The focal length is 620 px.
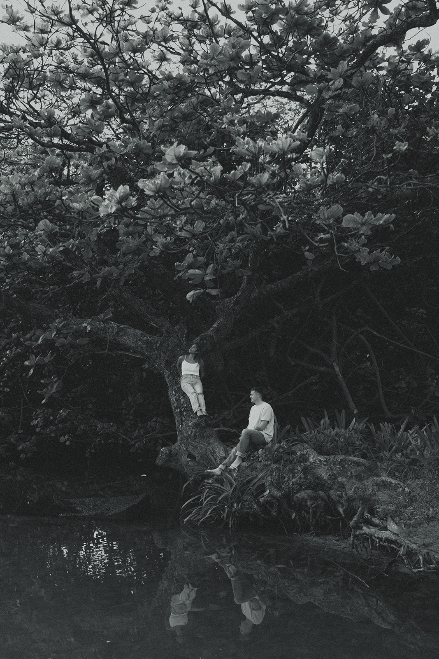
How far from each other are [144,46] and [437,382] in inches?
325

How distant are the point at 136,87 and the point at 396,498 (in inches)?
240

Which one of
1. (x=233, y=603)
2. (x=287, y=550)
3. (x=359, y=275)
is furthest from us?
(x=359, y=275)

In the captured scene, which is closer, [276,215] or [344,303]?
[276,215]

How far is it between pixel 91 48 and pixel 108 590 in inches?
260

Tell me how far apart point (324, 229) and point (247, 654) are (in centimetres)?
654

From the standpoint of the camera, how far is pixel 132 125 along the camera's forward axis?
8.87 metres

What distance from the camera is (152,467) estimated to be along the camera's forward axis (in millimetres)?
12383

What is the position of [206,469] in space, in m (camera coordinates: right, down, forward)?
(-0.19, 2.04, 9.07)

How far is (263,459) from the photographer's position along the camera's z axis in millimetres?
8516

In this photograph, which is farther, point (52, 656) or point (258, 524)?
point (258, 524)

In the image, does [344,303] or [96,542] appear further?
[344,303]

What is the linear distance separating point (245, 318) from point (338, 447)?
152 inches

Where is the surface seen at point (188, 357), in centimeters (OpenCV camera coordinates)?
(-49, 44, 992)

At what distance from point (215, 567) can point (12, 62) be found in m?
6.85

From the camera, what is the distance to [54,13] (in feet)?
25.8

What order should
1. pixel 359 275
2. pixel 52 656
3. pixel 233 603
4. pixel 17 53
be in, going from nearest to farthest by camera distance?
1. pixel 52 656
2. pixel 233 603
3. pixel 17 53
4. pixel 359 275

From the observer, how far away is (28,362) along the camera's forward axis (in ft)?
30.9

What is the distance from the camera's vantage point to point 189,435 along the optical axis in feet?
31.6

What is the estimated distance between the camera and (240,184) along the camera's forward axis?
634 centimetres

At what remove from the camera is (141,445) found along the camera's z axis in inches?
472

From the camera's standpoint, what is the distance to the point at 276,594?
5621mm

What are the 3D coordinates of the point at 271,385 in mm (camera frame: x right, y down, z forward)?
(1071, 1151, 12758)
